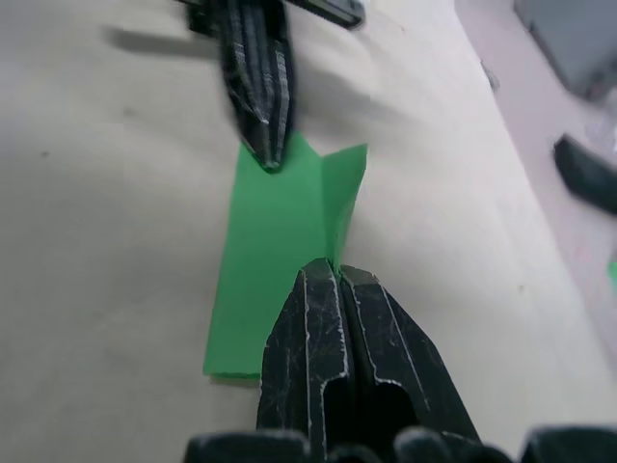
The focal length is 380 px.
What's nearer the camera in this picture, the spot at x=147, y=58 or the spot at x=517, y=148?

The spot at x=147, y=58.

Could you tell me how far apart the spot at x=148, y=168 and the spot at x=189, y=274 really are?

4.2 cm.

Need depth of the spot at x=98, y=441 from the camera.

9.1 cm.

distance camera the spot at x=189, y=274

12.1 cm.

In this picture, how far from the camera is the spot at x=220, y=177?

14.6 cm.

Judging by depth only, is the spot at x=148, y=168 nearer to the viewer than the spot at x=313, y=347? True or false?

False.

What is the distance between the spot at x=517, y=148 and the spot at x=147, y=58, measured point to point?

26.6 cm.

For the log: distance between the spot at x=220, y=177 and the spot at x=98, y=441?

9.2 cm.

